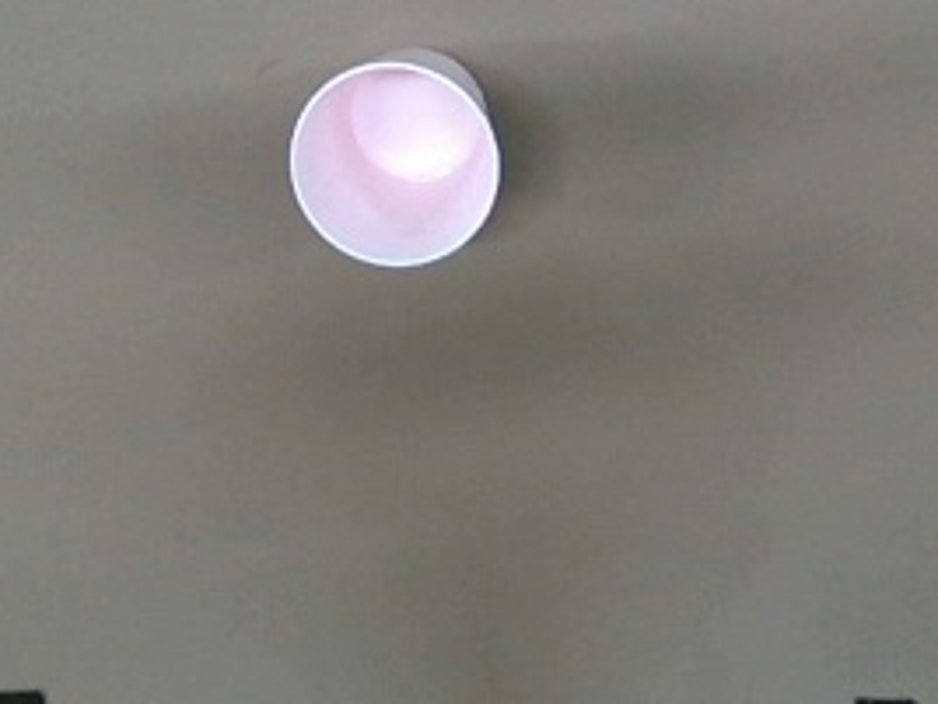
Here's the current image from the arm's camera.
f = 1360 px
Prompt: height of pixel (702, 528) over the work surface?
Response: 0.000 m.

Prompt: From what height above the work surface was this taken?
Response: 0.553 m.

